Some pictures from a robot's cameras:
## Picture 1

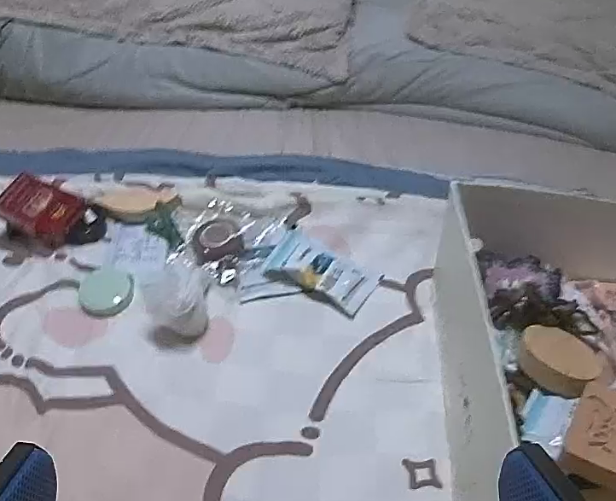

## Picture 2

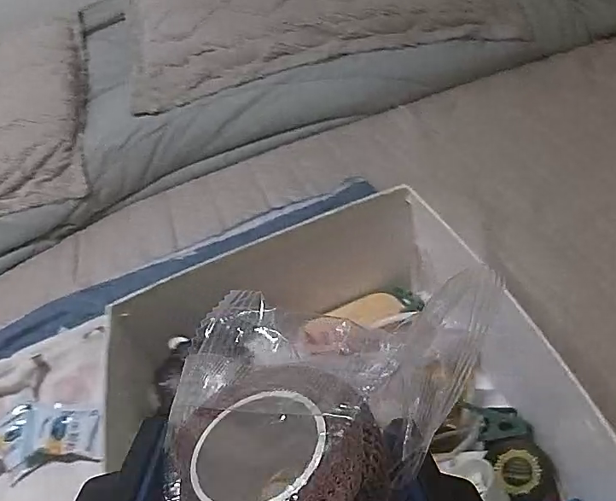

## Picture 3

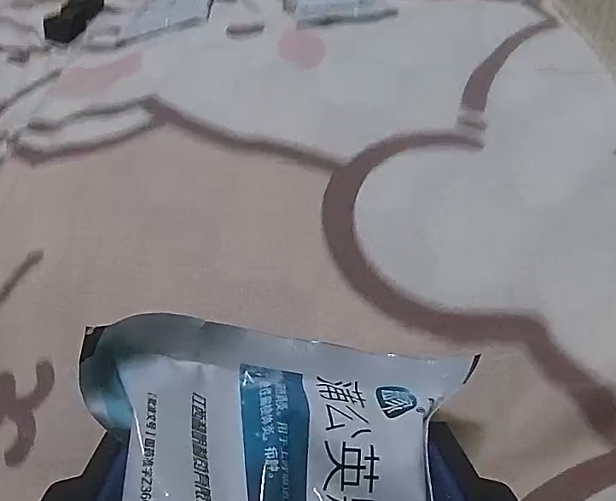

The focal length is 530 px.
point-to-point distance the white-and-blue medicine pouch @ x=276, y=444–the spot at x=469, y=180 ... 14.0 centimeters
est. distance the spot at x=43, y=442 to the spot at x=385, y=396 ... 10.2 centimeters
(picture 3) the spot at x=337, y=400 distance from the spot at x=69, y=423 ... 8.7 centimeters
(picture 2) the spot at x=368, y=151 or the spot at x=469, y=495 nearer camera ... The spot at x=469, y=495
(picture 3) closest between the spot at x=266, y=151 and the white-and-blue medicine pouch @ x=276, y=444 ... The white-and-blue medicine pouch @ x=276, y=444
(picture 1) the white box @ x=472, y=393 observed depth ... 32.2 centimeters
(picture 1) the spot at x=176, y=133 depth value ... 71.8 centimeters
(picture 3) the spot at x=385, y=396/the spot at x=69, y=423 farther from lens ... The spot at x=69, y=423
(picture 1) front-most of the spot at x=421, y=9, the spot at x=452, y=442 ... The spot at x=452, y=442
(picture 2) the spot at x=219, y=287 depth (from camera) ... 41.7 centimeters
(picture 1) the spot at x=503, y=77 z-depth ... 79.8 centimeters
